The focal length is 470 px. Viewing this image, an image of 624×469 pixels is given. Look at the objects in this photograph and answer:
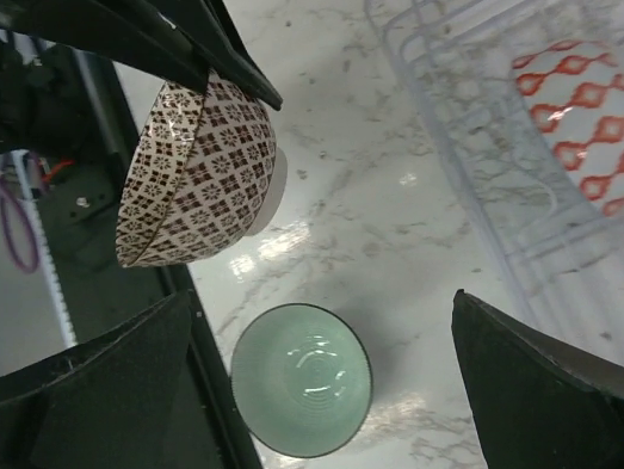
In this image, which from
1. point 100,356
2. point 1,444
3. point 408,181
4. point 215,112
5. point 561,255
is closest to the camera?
point 1,444

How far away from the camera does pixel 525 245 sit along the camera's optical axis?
35.4 cm

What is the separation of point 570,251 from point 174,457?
0.39 meters

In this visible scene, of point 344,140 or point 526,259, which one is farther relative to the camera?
point 344,140

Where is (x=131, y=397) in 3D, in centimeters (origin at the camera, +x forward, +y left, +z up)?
(10.7, 4.1, -3.7)

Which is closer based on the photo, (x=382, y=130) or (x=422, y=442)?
(x=422, y=442)

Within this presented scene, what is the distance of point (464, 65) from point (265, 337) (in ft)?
0.90

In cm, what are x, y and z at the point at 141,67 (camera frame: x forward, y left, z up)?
(18.7, 6.7, 6.6)

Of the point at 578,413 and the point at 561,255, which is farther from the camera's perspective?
the point at 561,255

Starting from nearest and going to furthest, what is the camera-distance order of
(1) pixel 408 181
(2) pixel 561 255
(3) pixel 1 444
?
(3) pixel 1 444, (2) pixel 561 255, (1) pixel 408 181

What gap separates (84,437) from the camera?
0.282 feet

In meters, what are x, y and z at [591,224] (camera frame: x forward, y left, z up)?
(0.340, -0.209, 0.007)

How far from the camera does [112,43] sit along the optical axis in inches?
6.72

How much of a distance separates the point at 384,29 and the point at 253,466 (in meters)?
0.40

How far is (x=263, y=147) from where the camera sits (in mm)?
223

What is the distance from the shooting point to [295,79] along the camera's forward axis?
1.419 feet

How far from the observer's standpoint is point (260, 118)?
22.5 centimetres

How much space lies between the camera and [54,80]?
0.50 meters

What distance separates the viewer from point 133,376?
0.350 feet

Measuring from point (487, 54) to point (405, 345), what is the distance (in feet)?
0.81

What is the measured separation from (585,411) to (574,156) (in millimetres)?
202

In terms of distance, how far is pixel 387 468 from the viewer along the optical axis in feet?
1.22

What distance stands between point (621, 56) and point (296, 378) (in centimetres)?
31.0
